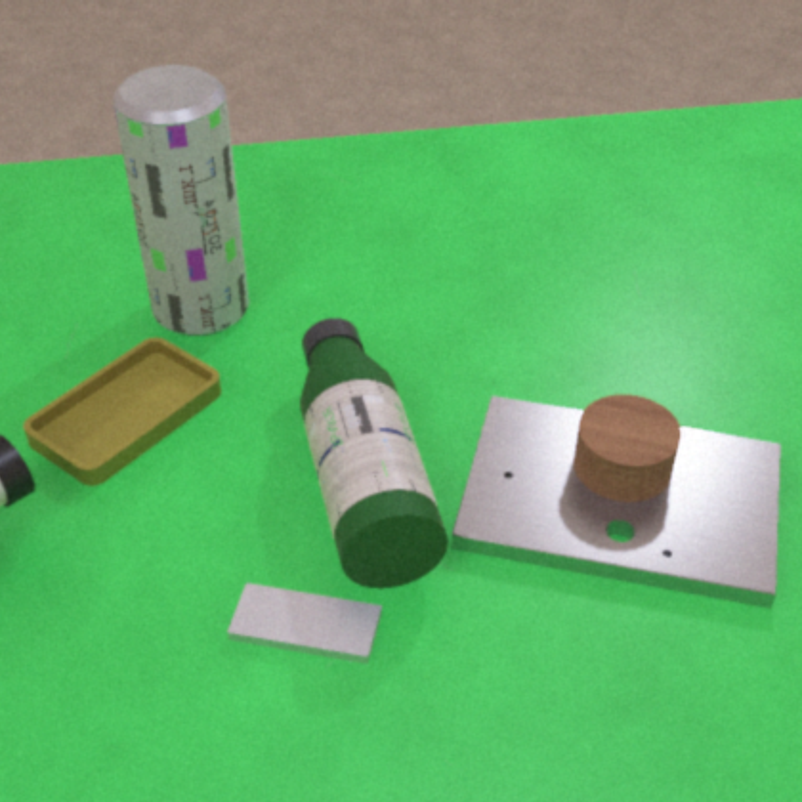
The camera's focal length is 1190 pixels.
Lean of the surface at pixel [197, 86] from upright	90°
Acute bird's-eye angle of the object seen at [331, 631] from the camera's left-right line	12°
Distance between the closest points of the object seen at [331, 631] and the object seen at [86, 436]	0.10 m
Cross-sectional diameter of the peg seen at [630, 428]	0.05 m
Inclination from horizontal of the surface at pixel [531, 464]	0°
